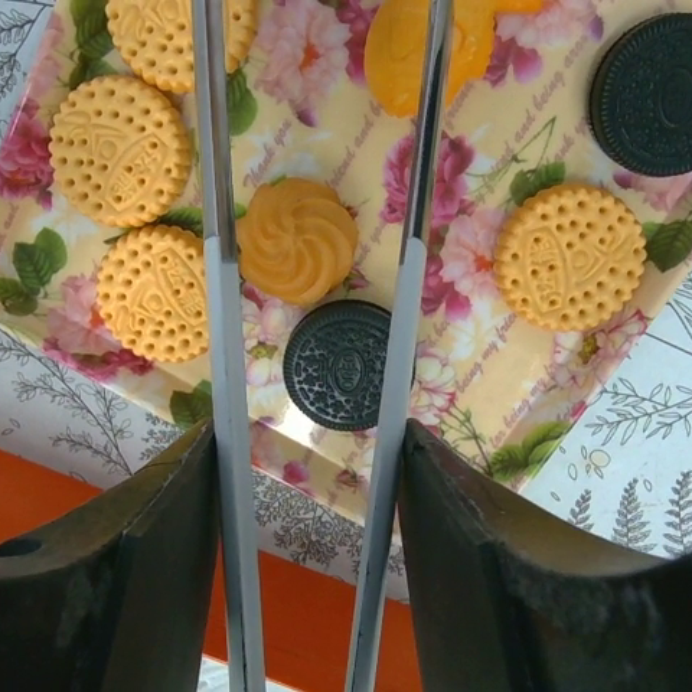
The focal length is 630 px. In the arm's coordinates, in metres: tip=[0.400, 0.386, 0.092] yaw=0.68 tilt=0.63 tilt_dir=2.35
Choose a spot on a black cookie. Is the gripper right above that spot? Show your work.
Black cookie: at (338, 365)
Going straight down, the gripper lands at: (325, 357)
Offset right in the image ≈ 0.005 m
Offset up in the image ≈ -0.002 m
Image right, in the arm's axes = (cos(yaw), sin(yaw)) = (cos(0.68), sin(0.68)) = (0.778, 0.629)
Image up, in the arm's axes = (-sin(yaw), cos(yaw)) = (-0.629, 0.778)
Move = offset right × image right + offset up × image up = 0.005 × (0.778, 0.629) + (-0.002) × (-0.629, 0.778) = (0.005, 0.002) m
New position = tip + move = (0.400, 0.386) + (0.005, 0.002) = (0.405, 0.388) m
Length of the move = √(0.005² + 0.002²) = 0.005 m
Lined up (within 0.02 m)? 0.005 < 0.02, so yes
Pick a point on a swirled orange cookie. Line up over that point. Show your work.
Swirled orange cookie: at (297, 238)
Going straight down, the gripper lands at: (325, 357)
Offset right in the image ≈ -0.009 m
Offset up in the image ≈ 0.041 m
Image right, in the arm's axes = (cos(yaw), sin(yaw)) = (cos(0.68), sin(0.68)) = (0.778, 0.629)
Image up, in the arm's axes = (-sin(yaw), cos(yaw)) = (-0.629, 0.778)
Move = offset right × image right + offset up × image up = -0.009 × (0.778, 0.629) + 0.041 × (-0.629, 0.778) = (-0.033, 0.026) m
New position = tip + move = (0.400, 0.386) + (-0.033, 0.026) = (0.367, 0.412) m
Length of the move = √((-0.033)² + 0.026²) = 0.042 m
Lined up before the move (within 0.02 m)? 0.042 ≥ 0.02, so no
